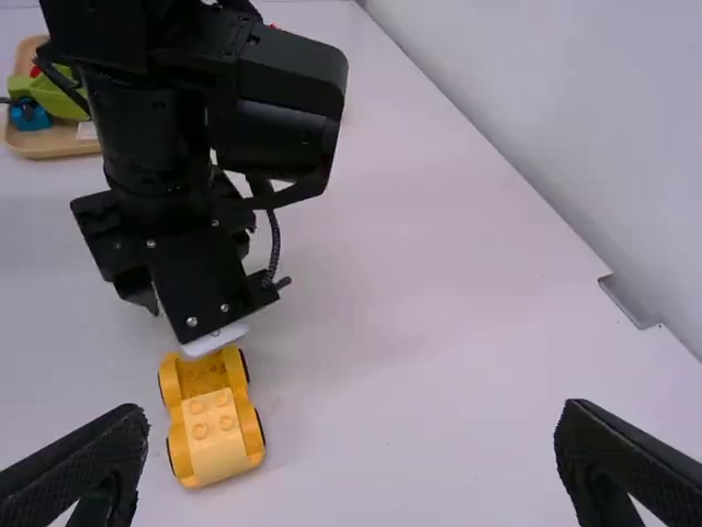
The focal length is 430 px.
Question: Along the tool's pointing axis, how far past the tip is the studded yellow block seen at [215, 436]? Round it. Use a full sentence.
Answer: The forward distance from the fingertips along the gripper's pointing direction to the studded yellow block seen at [215, 436] is 12 centimeters.

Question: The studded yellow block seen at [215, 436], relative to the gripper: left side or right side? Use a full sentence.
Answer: Relative to the gripper, the studded yellow block seen at [215, 436] is on the left.

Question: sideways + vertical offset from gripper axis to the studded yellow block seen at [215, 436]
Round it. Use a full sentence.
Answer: The alignment correction needed for the studded yellow block seen at [215, 436] in the gripper's frame is 9 centimeters to the left and 14 centimeters down.

